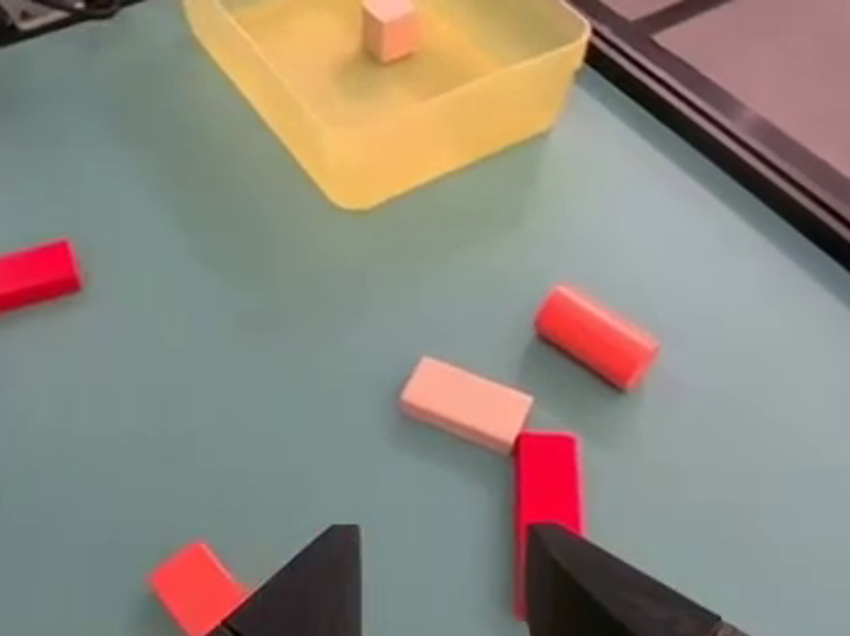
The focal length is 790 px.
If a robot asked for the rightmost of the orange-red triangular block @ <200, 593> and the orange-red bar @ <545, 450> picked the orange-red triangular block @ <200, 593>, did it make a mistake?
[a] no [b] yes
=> b
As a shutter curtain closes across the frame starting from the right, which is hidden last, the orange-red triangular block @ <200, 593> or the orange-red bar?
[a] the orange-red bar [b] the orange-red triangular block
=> b
